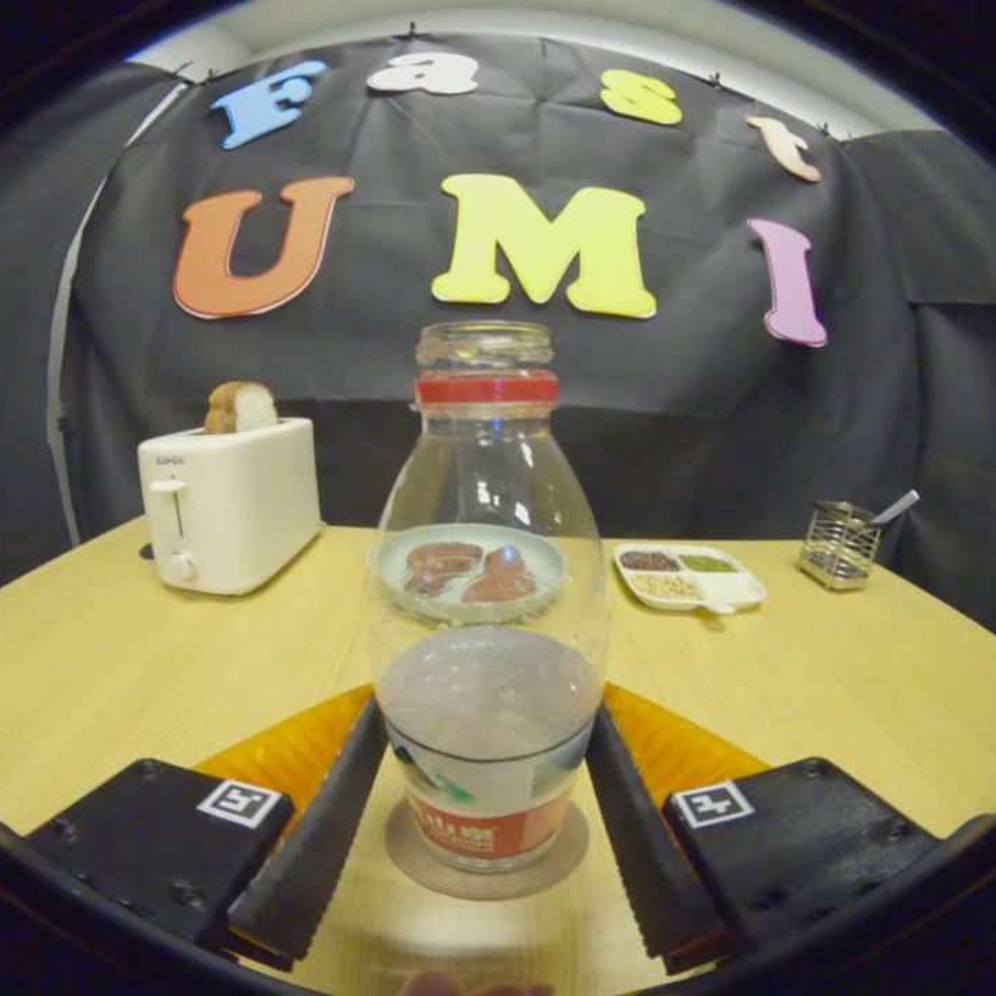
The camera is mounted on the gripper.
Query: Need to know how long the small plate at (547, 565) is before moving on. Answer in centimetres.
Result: 4.4 cm
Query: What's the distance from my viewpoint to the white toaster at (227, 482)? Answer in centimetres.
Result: 35.3 cm
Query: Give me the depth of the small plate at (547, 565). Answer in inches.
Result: 3.8 in
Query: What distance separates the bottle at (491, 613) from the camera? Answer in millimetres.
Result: 93 mm
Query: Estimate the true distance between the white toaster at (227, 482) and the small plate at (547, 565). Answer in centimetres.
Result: 35.6 cm
